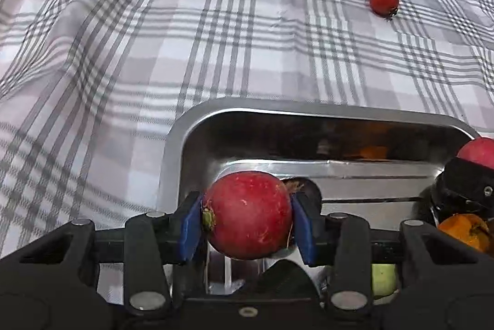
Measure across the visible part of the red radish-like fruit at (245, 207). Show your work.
True size: about 3.6 cm
Endpoints: (240, 172), (254, 259)
Size in the image = sqrt((254 - 240)^2 + (259 - 172)^2) = 88 px
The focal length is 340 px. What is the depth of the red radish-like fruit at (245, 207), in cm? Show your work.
Distance = focal length * true size / size in the image = 340 * 3.6 / 88 = 13.9 cm
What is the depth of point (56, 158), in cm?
15.8
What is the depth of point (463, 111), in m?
0.27
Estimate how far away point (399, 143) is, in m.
0.24
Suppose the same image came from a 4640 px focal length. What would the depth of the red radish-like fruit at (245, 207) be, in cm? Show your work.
Distance = focal length * true size / size in the image = 4640 * 3.6 / 88 = 189.8 cm
